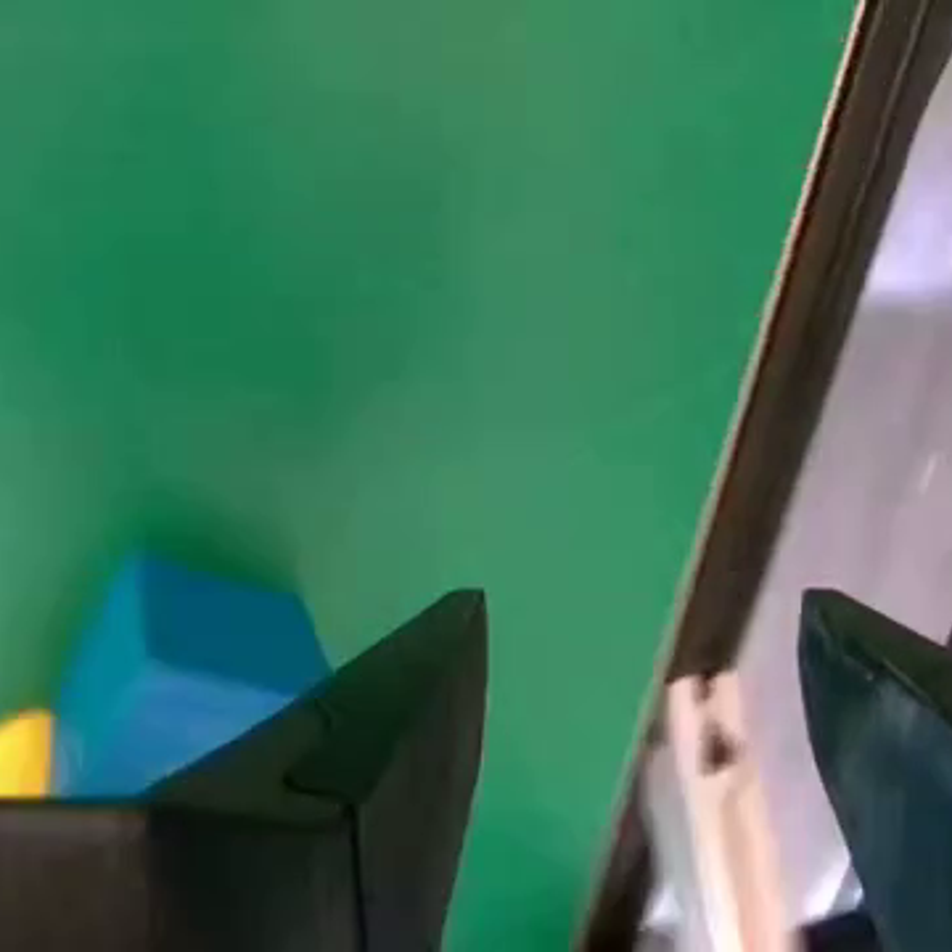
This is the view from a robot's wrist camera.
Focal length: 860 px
Question: Sideways distance, fingertips to the blue cube at pixel (178, 673) (cm)? Roughly is fine.
Answer: Left: 6 centimetres

